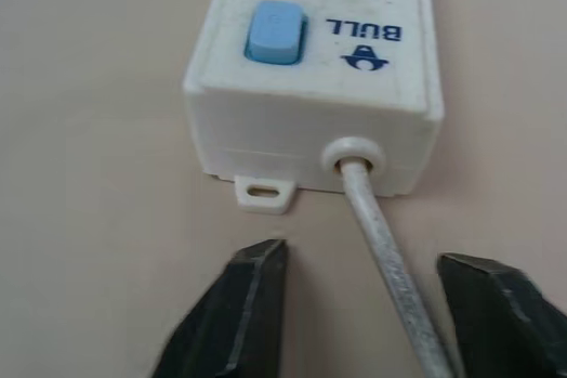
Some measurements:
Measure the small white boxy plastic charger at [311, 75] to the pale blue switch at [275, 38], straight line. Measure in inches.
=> 0.5
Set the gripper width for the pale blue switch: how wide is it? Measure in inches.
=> 0.5
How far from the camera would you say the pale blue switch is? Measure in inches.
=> 3.8
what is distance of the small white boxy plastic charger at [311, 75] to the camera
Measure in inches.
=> 3.8
